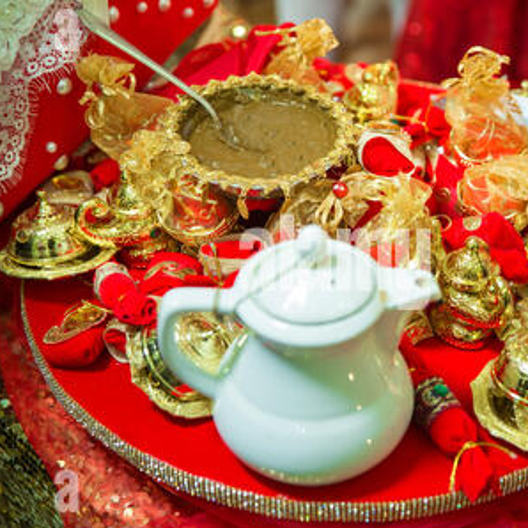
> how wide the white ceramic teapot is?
7 in
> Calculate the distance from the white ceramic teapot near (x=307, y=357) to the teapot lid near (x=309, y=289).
2 in
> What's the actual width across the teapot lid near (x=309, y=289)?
4 in
